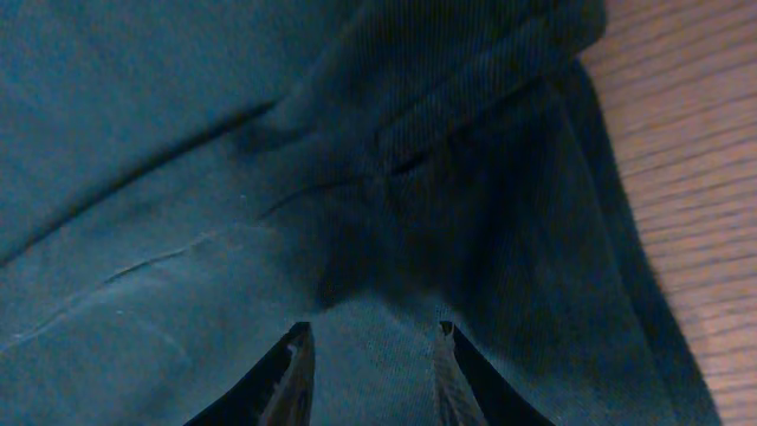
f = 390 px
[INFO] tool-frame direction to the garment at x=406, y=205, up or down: up
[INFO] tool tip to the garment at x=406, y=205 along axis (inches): 1
